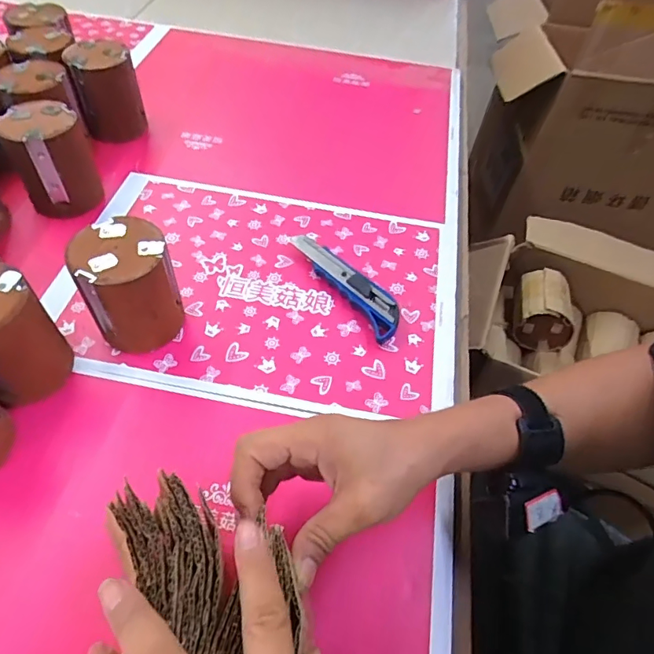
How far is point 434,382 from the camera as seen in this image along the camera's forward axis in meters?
0.454

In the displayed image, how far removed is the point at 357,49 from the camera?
1.148 metres

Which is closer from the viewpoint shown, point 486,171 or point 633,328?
point 633,328

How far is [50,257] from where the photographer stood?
1.772 ft

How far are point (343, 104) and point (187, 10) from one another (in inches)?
24.47

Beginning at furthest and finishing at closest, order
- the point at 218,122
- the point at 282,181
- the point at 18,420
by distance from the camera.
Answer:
the point at 282,181 → the point at 218,122 → the point at 18,420

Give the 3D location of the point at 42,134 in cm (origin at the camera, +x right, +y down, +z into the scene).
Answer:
(-28.5, -19.3, 47.8)

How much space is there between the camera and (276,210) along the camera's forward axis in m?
0.576

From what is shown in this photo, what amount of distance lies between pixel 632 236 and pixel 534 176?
30.0 centimetres

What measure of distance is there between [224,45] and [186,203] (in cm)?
37.8

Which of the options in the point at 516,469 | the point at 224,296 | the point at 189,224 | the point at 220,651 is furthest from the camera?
the point at 189,224

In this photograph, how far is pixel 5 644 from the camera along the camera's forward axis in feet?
1.080

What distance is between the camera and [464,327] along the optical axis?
1.673 feet

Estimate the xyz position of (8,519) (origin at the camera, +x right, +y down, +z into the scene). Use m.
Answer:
(-0.247, 0.149, 0.369)

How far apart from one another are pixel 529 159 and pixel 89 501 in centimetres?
104.7

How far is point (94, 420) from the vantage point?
414 millimetres

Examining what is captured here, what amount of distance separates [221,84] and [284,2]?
1.233ft

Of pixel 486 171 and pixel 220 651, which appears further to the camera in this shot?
pixel 486 171

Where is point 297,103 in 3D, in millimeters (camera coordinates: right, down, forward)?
(-51, -387, 829)

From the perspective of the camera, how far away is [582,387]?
355 mm

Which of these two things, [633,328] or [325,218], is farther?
[633,328]

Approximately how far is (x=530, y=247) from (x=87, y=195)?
62.4cm

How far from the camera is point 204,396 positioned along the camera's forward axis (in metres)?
0.429
